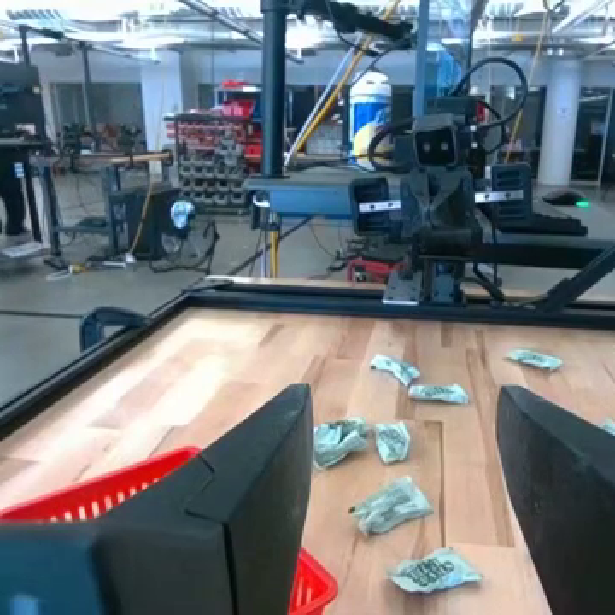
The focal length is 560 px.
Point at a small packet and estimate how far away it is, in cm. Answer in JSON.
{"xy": [448, 569], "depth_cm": 31.9}
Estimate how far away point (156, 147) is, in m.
3.96
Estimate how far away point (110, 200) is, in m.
3.46
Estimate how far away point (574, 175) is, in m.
3.92
